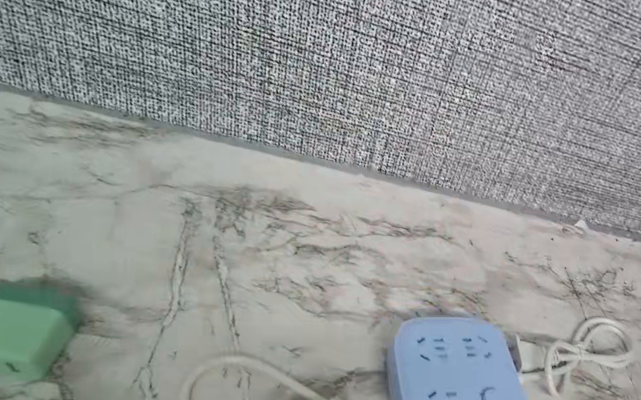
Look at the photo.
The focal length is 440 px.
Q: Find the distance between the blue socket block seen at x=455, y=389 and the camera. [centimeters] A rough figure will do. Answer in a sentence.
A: In camera coordinates, the blue socket block seen at x=455, y=389 has a depth of 29 cm.
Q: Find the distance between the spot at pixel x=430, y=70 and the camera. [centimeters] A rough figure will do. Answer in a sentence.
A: In camera coordinates, the spot at pixel x=430, y=70 has a depth of 44 cm.
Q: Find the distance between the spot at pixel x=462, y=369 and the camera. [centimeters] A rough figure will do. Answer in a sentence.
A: In camera coordinates, the spot at pixel x=462, y=369 has a depth of 30 cm.
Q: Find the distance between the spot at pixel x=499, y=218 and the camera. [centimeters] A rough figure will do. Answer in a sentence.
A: In camera coordinates, the spot at pixel x=499, y=218 has a depth of 46 cm.
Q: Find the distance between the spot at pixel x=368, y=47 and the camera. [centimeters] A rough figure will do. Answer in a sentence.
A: In camera coordinates, the spot at pixel x=368, y=47 has a depth of 44 cm.
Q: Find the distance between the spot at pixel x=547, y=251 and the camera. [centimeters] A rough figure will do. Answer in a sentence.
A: In camera coordinates, the spot at pixel x=547, y=251 has a depth of 43 cm.
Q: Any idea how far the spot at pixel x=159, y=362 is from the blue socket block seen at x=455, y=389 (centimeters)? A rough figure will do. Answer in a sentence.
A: The real-world distance between the spot at pixel x=159, y=362 and the blue socket block seen at x=455, y=389 is approximately 20 cm.
